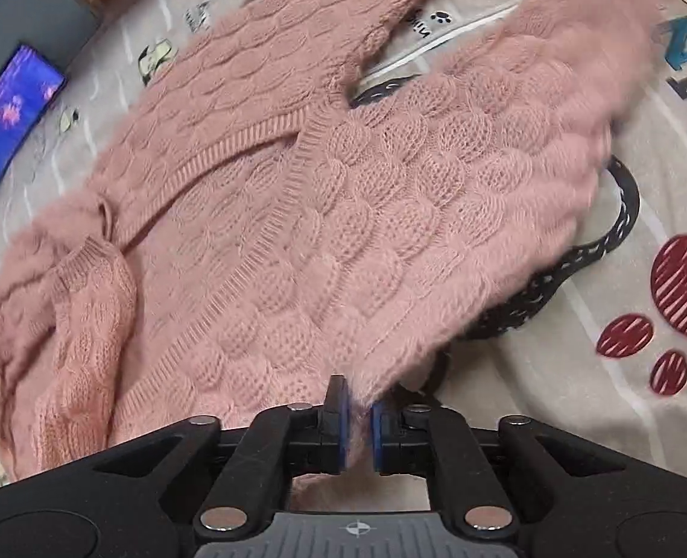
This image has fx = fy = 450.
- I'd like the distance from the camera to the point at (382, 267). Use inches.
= 6.7
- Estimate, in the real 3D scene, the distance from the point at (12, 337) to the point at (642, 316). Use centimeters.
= 40.4
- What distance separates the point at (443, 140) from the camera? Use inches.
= 6.9
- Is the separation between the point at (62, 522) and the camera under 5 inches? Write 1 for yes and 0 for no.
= 1
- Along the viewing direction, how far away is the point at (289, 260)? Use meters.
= 0.198
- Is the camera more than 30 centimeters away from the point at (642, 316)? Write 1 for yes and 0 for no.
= 0
